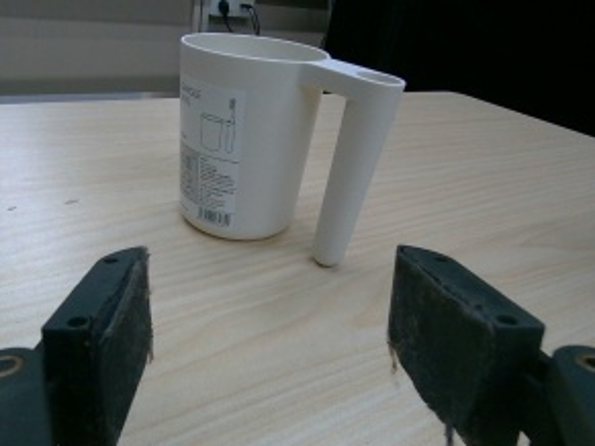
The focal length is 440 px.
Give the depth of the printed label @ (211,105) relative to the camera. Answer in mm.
209 millimetres, roughly.

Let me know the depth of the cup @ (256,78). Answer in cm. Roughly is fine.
Close to 20 centimetres.

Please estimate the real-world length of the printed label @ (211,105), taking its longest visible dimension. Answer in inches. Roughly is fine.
That's around 3 inches.

